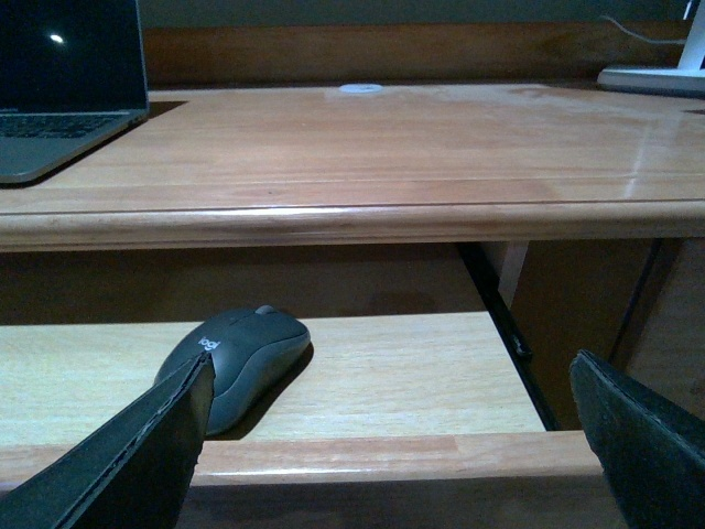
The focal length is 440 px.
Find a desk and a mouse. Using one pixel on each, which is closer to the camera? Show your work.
Desk: pixel (386, 132), depth ≈ 43.1 cm
Mouse: pixel (237, 353), depth ≈ 21.9 cm
Comparison: 21.9 < 43.1
Closer: mouse
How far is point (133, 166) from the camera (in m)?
0.342
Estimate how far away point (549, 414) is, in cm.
22.8
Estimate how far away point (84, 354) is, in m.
0.274
